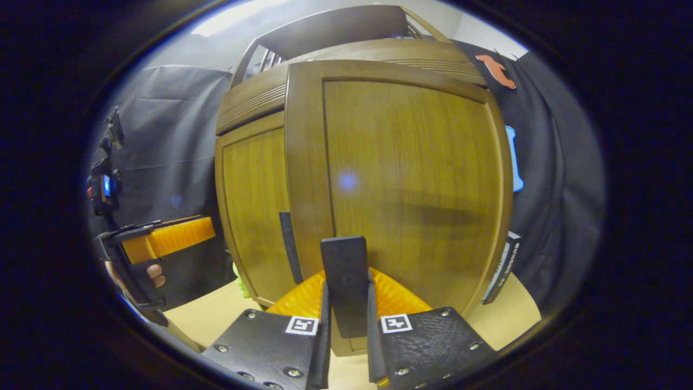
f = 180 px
### Which one is deeper in the image, the point at (285, 201) or the point at (377, 73)? Tell me briefly.
Looks like the point at (285, 201).

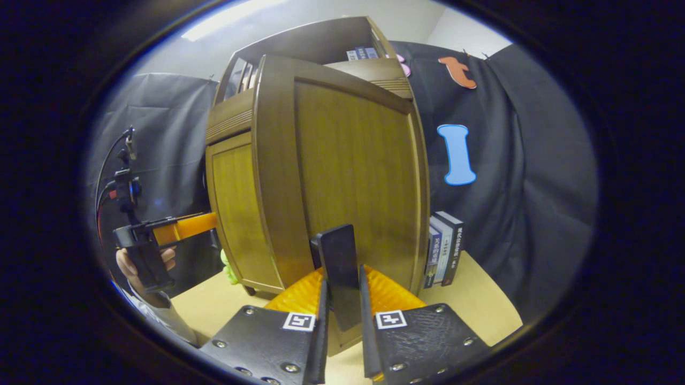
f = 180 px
### Which one is deeper in the image, the point at (407, 170) or the point at (238, 276)? Tell me briefly.
Looks like the point at (238, 276).

